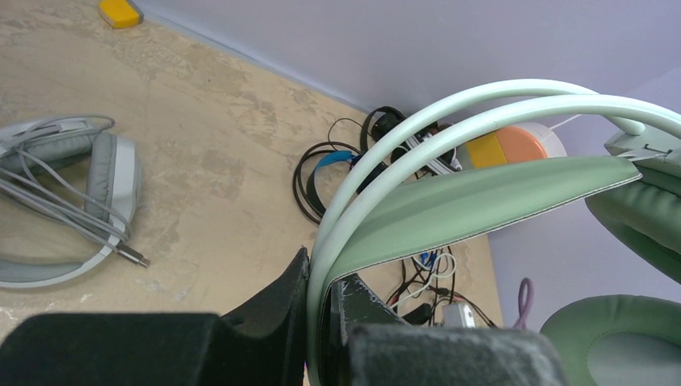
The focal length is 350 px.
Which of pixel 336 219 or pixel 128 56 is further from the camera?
pixel 128 56

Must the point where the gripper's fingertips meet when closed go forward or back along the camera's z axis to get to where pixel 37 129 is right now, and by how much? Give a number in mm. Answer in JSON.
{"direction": "forward", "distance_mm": 216}

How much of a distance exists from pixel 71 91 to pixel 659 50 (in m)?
1.078

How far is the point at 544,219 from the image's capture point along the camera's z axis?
0.905 meters

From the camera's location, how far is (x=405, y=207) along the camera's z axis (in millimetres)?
114

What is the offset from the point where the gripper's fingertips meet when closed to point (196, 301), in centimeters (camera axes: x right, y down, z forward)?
(-20.5, 12.5, 34.0)

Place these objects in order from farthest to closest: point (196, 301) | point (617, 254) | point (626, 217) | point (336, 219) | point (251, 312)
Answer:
1. point (617, 254)
2. point (196, 301)
3. point (626, 217)
4. point (336, 219)
5. point (251, 312)

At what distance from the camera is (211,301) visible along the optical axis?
1.639 feet

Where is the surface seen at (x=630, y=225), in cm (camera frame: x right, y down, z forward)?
(11.9, 1.2, 14.3)

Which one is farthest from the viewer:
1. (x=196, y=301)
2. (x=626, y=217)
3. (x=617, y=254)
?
(x=617, y=254)

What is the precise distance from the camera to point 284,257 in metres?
0.590

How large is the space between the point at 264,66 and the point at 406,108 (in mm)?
364

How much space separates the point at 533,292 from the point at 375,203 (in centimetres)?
93.6

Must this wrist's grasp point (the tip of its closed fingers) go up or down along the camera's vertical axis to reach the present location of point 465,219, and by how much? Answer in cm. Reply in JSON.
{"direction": "up", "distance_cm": 1.8}

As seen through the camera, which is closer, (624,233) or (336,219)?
(336,219)

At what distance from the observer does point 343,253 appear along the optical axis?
109mm

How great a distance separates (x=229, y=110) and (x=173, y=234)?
24.8cm

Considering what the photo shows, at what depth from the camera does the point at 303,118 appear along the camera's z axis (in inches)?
28.43

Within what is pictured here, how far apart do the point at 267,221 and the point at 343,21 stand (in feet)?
1.294

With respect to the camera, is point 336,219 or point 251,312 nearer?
point 251,312

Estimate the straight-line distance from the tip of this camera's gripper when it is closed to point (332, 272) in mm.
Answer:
43

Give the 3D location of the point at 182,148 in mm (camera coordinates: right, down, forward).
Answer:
(-261, -77, 550)

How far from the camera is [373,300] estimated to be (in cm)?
9.0

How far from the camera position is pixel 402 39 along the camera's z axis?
26.75 inches

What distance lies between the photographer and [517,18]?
0.645 m

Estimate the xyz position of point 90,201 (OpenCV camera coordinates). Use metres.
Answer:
(-0.286, 0.006, 0.382)

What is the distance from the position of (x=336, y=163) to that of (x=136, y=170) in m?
0.395
